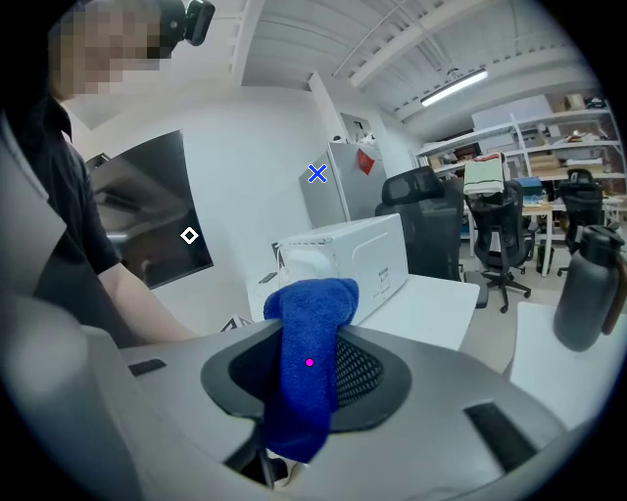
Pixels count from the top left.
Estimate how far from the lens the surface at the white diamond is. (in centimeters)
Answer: That's 53.6 centimetres.
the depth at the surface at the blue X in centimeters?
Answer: I'd estimate 100.8 centimetres.
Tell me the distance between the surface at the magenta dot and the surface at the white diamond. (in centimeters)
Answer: 71.2 centimetres or so.
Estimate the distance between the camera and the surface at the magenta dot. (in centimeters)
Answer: About 8.3 centimetres from the camera.
